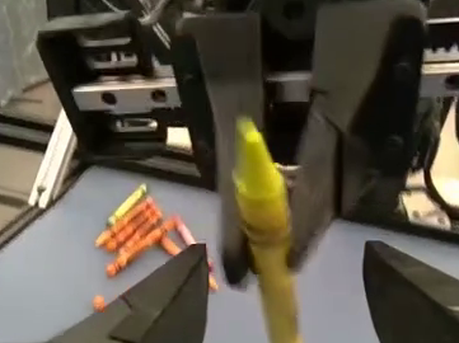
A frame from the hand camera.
jaws-to-yellow crayon at column 266, row 235 translation ... 0.6 centimetres to the left, 1.6 centimetres up and 1.4 centimetres back
